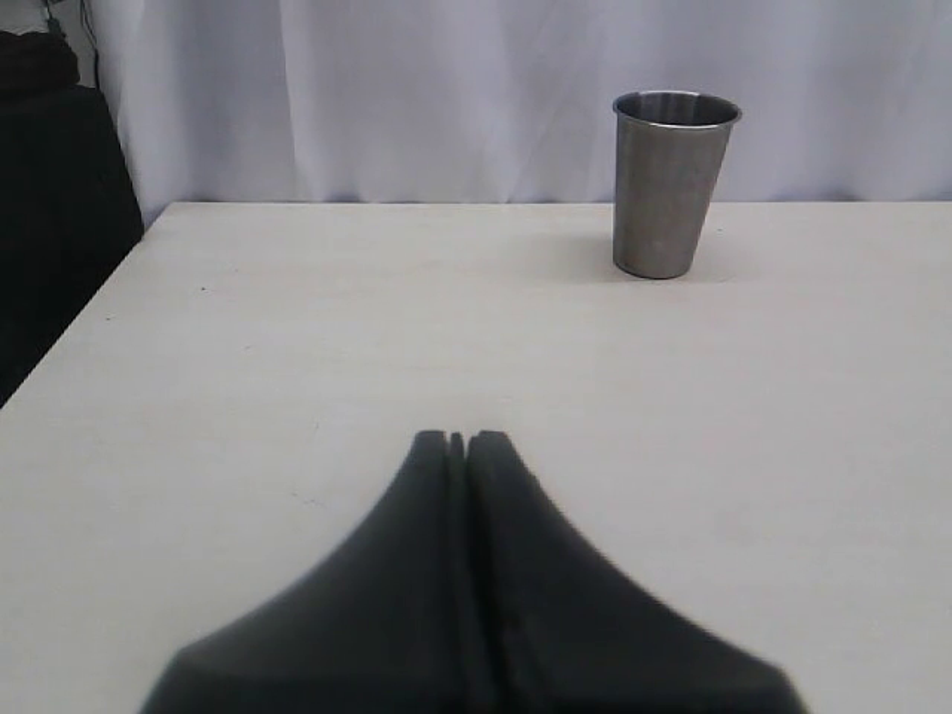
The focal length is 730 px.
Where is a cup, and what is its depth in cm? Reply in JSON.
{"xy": [673, 137], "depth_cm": 49.2}
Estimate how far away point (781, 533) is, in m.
0.349
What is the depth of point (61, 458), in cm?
39.4
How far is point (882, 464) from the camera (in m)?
0.390
